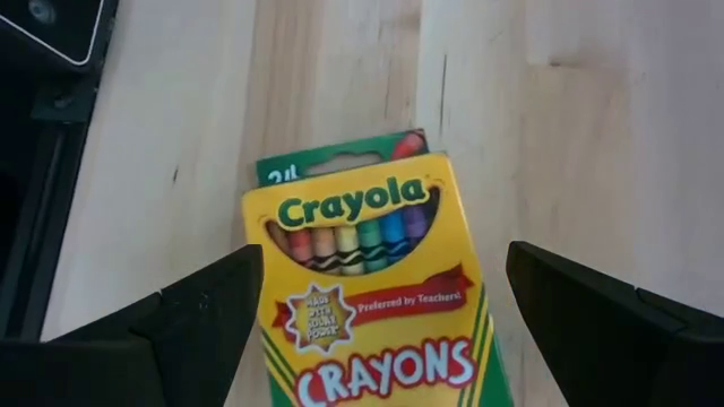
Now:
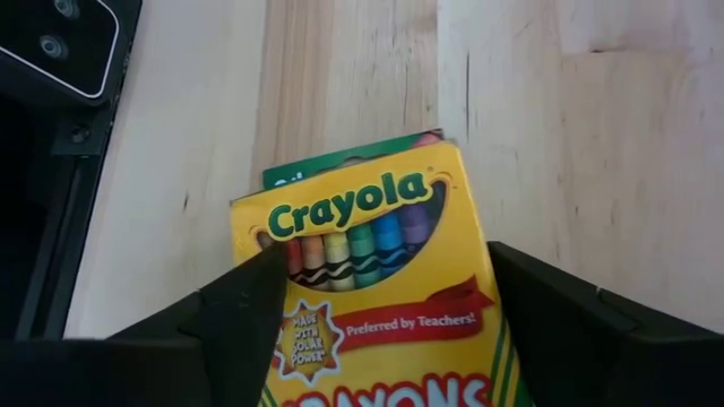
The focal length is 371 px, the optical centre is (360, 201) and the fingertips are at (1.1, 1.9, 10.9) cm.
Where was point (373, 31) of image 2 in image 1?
[361, 22]
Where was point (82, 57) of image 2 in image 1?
[69, 22]
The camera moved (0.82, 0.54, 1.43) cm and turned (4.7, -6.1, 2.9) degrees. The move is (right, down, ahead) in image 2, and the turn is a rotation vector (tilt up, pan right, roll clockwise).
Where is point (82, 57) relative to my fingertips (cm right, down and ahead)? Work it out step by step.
In image 1: (69, 22)
Lens distortion: small
Corrected for the turn = (69, 22) rotated by (-4.7, 6.1, -2.9) degrees = (129, 82)
Shift in x = 129 - 82 = 47 px
Pixels from centre = 129 - 360 = -231 px
Depth = (focal length × move right - pixels from centre × move ahead) / shift = (371 × 0.82 - (-231) × 1.43) / 47 = (304.22 - (-330.33)) / 47 = 634.55 / 47 = 13.5 cm
Right of the camera ≈ -10.3 cm
Down from the camera ≈ -5.4 cm
Offset = (right, down, depth) - fingertips = (-10.3, -5.4, 13.5) - (1.1, 1.9, 10.9) = (-11.4, -7.3, 2.6) cm
Would the fingertips close on that exact spot? no
